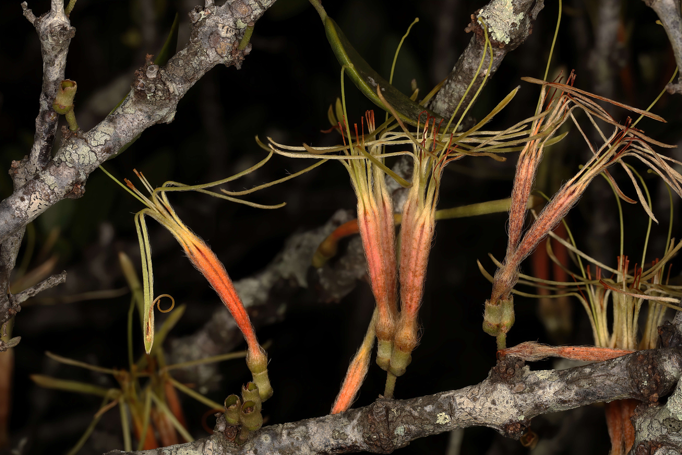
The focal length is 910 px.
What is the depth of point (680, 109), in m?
0.171
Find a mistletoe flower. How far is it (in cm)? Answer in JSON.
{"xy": [202, 266], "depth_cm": 12.5}
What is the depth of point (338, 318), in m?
0.187
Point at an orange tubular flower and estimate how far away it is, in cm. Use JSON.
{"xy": [417, 243], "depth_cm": 12.2}
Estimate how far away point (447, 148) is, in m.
0.121
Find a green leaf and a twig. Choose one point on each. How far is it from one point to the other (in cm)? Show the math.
Green leaf: pixel (373, 78), depth ~ 12.6 cm
Twig: pixel (40, 287), depth ~ 12.6 cm
Gap in the image plane ~ 5.4 cm
Depth gap = 12.6 - 12.6 = 0.0 cm
Distance = sqrt(gap in the image plane**2 + depth gap**2) = sqrt(5.4**2 + 0.0**2) = 5.4 cm
